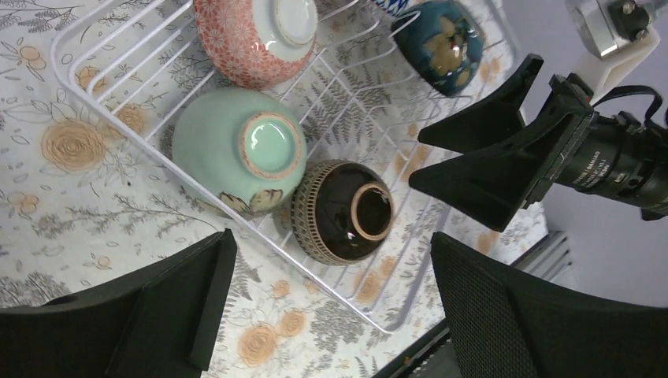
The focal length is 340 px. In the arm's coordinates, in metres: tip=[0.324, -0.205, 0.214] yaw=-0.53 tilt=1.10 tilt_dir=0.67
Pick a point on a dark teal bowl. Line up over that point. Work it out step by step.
Dark teal bowl: at (441, 43)
Going straight down, the gripper lands at: (206, 230)
Error right in the image ≈ 0.207 m
Error up in the image ≈ 0.200 m
Image right, in the arm's axes = (cos(yaw), sin(yaw)) = (cos(-0.53), sin(-0.53)) = (0.863, -0.506)
Image up, in the arm's axes = (-sin(yaw), cos(yaw)) = (0.506, 0.863)
Move = error right · image right + error up · image up = 0.207 · (0.863, -0.506) + 0.200 · (0.506, 0.863) = (0.280, 0.068) m
New position = tip + move = (0.324, -0.205) + (0.280, 0.068) = (0.604, -0.137) m
Distance to move = √(0.280² + 0.068²) = 0.288 m
Lined up before the move (within 0.02 m)? 0.288 ≥ 0.02, so no
